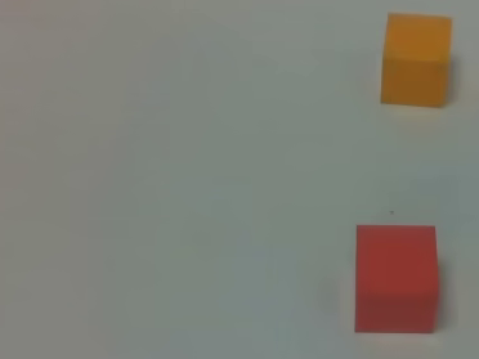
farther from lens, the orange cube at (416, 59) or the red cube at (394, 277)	the orange cube
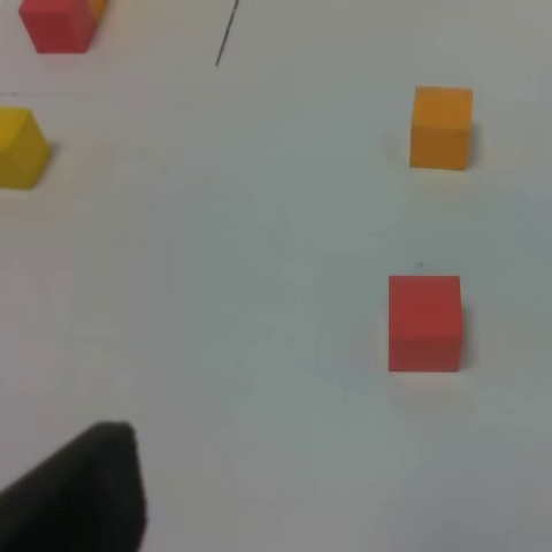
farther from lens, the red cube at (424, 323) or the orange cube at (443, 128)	the orange cube
